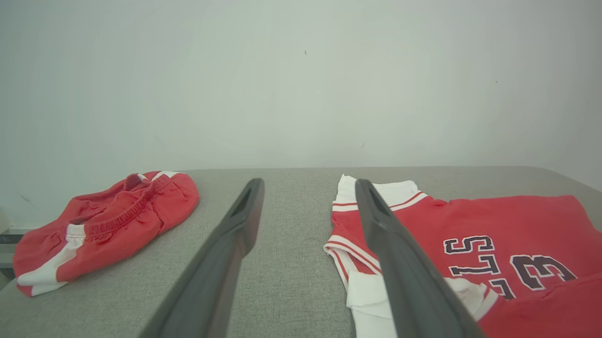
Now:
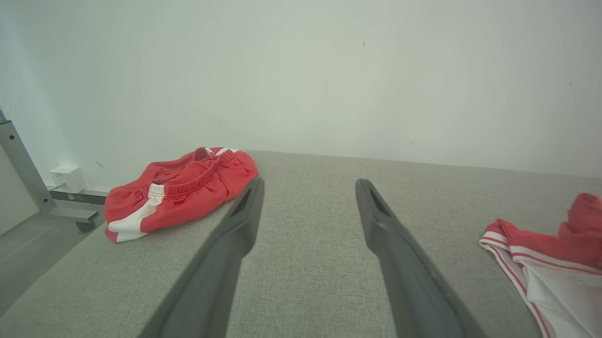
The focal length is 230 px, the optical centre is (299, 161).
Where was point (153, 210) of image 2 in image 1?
[73, 255]
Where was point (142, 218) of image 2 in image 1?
[58, 266]
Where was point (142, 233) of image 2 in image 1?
[60, 282]
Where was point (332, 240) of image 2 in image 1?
[276, 263]
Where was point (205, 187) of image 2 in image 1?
[135, 220]
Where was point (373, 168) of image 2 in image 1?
[321, 178]
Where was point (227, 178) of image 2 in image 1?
[161, 206]
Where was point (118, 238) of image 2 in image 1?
[33, 292]
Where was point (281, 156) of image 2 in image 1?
[227, 173]
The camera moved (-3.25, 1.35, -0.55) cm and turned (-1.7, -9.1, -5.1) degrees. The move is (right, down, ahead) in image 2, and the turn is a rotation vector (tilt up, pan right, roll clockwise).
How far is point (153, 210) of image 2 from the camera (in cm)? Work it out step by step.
Match in image 1: (73, 255)
Lens distortion: too large to triangulate
Depth ≈ 28.5 cm
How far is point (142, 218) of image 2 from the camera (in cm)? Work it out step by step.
Match in image 1: (58, 266)
Lens distortion: too large to triangulate
Depth ≈ 26.7 cm
